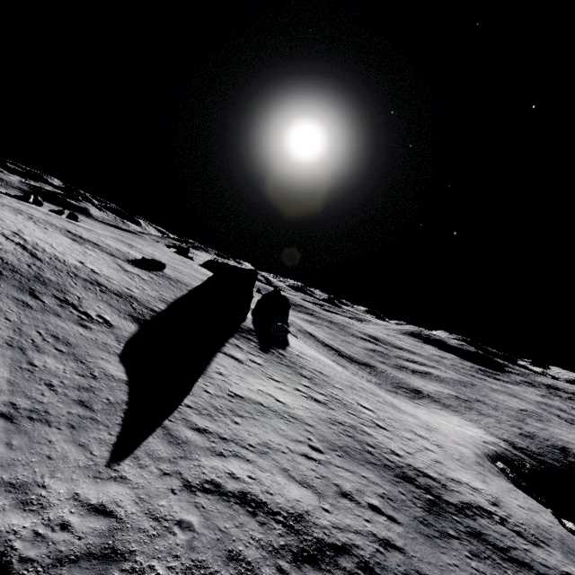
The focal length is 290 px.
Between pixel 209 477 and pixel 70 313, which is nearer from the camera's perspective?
pixel 209 477

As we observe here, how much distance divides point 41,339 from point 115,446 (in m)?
6.61

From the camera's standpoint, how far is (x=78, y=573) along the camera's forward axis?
222 inches

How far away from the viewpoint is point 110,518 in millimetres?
6883

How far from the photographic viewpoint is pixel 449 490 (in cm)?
1567

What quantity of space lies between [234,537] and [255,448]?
421 centimetres

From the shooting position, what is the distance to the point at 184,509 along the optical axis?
7902 mm

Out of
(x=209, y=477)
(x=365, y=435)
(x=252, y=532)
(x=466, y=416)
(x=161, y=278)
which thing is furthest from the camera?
(x=466, y=416)

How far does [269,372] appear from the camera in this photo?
21.6 meters

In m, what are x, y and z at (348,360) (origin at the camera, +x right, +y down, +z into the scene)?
(15.90, 19.20, 75.38)

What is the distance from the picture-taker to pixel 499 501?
17.1 meters

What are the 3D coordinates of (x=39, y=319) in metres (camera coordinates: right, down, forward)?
(-11.58, 1.49, 13.45)

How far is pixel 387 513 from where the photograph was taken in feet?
37.6

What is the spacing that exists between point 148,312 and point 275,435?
1379 centimetres

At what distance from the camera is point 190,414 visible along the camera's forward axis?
12.3m

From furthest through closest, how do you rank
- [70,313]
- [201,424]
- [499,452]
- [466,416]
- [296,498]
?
[466,416], [499,452], [70,313], [201,424], [296,498]

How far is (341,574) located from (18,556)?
766 cm

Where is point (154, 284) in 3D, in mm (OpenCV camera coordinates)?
(-14067, -332, 30312)

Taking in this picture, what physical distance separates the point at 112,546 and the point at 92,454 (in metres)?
2.86

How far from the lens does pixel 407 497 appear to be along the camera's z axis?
13.2m

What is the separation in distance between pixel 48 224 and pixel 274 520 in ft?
132

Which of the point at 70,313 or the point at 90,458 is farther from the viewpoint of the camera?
the point at 70,313

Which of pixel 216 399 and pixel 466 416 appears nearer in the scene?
pixel 216 399
